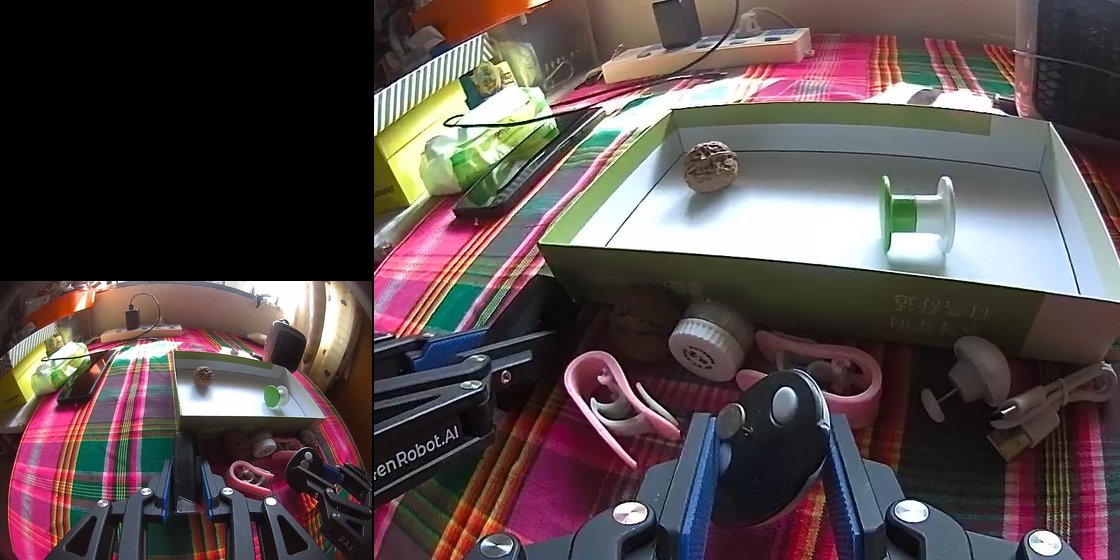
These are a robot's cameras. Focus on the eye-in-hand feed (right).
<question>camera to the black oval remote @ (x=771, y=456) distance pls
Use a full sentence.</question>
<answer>The estimated depth of the black oval remote @ (x=771, y=456) from the camera is 10.7 cm.</answer>
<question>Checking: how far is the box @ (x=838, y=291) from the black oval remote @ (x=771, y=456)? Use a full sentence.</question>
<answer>The distance from the box @ (x=838, y=291) to the black oval remote @ (x=771, y=456) is 6.4 cm.</answer>
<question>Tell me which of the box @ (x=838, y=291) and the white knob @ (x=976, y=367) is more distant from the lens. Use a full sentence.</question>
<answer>From the camera's viewpoint, the farther of the box @ (x=838, y=291) and the white knob @ (x=976, y=367) is the box.</answer>
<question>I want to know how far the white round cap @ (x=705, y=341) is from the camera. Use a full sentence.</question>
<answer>From the viewpoint of this photo, the white round cap @ (x=705, y=341) is 14.7 cm away.</answer>
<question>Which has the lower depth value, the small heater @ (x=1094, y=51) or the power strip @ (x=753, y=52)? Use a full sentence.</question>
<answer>The small heater @ (x=1094, y=51) and the power strip @ (x=753, y=52) differ in depth, and the closer of them is the small heater.</answer>
